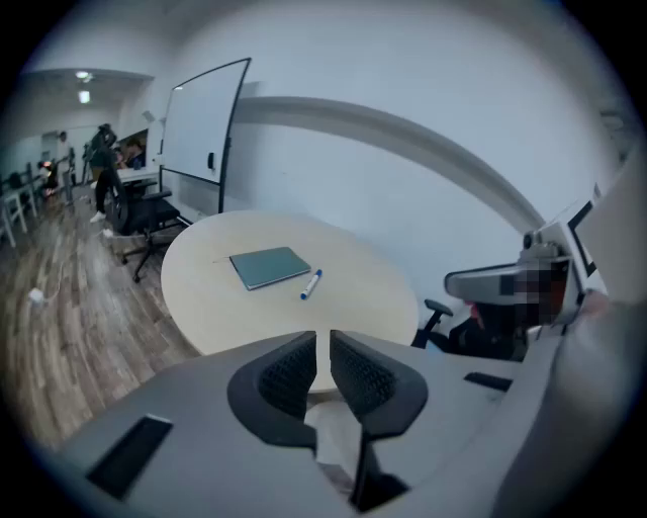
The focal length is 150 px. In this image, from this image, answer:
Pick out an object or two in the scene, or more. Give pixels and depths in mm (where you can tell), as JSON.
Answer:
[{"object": "white marker", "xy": [310, 284], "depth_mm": 515}, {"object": "whiteboard", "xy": [202, 132]}, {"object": "teal notebook", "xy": [269, 267], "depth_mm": 525}]

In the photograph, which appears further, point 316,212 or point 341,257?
point 316,212

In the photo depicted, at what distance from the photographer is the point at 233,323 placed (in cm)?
31.0

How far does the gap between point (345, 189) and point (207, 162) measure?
1.179m

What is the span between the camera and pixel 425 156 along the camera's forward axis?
0.802 m

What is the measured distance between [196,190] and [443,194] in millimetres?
2720

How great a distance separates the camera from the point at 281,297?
0.430 m

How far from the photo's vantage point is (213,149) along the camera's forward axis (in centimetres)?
92.6

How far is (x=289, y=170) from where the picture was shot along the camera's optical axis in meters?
1.149

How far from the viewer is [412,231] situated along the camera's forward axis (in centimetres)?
98.0

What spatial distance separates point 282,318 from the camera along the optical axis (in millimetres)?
373

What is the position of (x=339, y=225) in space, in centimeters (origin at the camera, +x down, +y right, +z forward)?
(-24.5, 11.4, 114.9)

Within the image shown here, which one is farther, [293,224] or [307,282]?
[293,224]

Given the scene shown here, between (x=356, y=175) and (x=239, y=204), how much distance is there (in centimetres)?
119.7

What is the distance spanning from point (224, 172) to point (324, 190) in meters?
0.791

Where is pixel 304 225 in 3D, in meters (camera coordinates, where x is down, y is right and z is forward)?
(-0.227, -0.137, 1.060)

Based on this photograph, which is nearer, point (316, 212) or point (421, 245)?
point (421, 245)

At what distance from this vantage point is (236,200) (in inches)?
56.31
